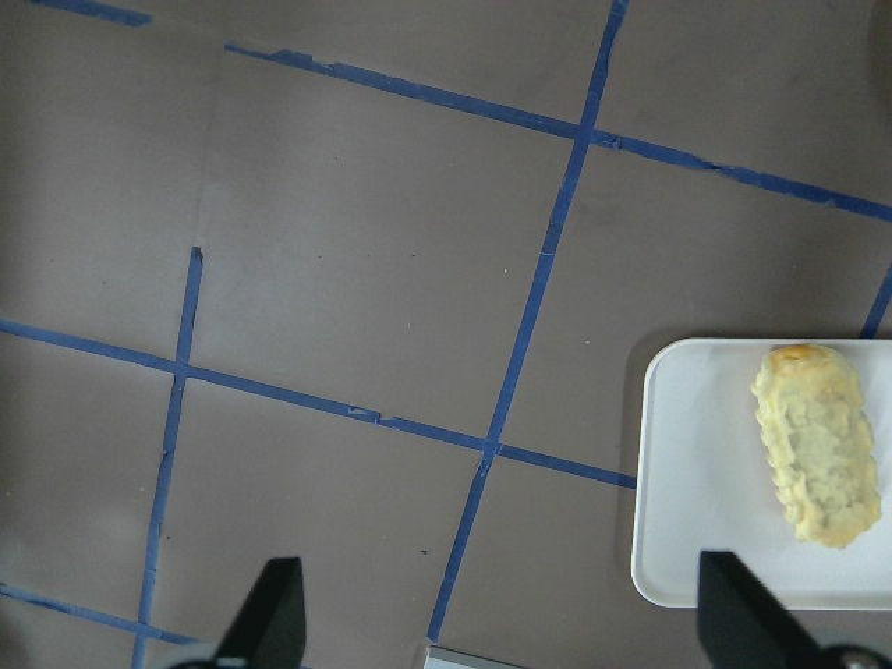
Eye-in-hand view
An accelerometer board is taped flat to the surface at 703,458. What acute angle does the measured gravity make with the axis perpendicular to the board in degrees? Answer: 1 degree
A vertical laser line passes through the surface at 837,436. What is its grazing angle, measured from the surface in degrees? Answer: 89 degrees
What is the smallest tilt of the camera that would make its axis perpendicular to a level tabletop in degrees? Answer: 14 degrees
